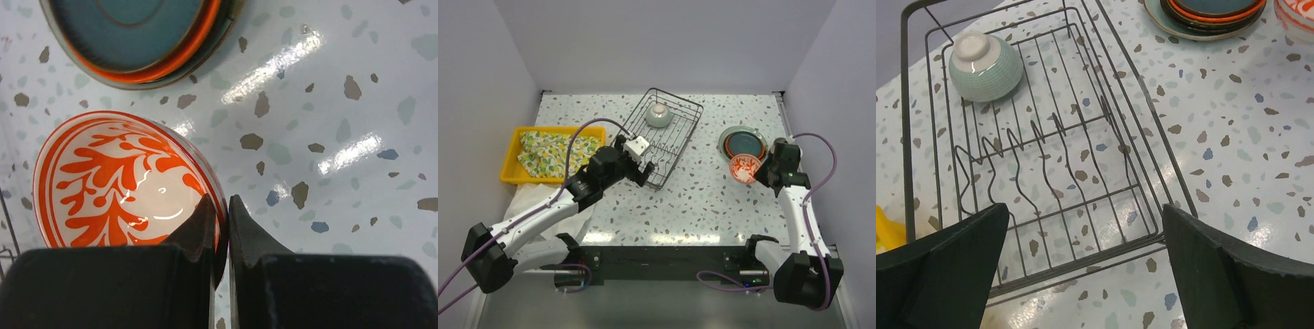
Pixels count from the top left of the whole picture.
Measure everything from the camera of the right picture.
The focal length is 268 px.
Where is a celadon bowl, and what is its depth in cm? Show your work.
Pixel: (986, 65)
Edges: (978, 101), (992, 35)
Size in the image = sqrt((992 - 978)^2 + (101 - 35)^2) = 67 px
Physical size ≈ 9.8 cm
Depth = focal length * physical size / size in the image = 268 * 9.8 / 67 = 39.2 cm
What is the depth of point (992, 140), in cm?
40.0
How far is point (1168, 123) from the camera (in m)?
0.382
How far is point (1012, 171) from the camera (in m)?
0.378
